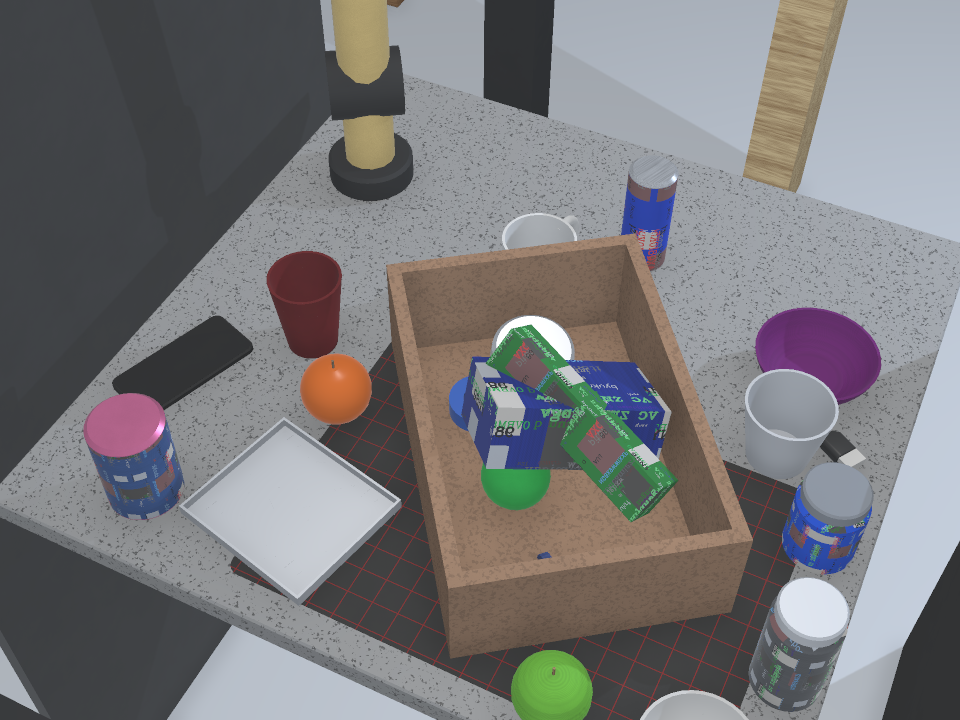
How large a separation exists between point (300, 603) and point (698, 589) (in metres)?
0.360

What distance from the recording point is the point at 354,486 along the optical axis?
1.236 metres

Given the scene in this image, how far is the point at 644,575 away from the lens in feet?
3.512

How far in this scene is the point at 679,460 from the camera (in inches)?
47.33

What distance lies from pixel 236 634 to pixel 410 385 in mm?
1078

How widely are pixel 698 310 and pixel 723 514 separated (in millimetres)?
366

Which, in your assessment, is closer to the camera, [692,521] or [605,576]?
[605,576]

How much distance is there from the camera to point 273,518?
1211 millimetres

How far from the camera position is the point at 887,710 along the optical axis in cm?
197.1

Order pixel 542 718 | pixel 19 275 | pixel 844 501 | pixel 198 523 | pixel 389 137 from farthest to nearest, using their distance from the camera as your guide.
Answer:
pixel 389 137 > pixel 19 275 > pixel 198 523 > pixel 844 501 > pixel 542 718

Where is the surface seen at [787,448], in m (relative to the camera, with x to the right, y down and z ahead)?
(0.291, 0.084, 1.193)

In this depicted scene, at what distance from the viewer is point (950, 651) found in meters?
1.527

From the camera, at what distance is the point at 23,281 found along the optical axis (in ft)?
4.280

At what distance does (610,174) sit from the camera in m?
1.547

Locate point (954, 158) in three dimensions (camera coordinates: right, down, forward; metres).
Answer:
(1.093, -0.464, 2.904)

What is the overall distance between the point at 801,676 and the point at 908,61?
97.53 inches

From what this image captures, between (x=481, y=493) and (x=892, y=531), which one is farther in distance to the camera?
(x=892, y=531)
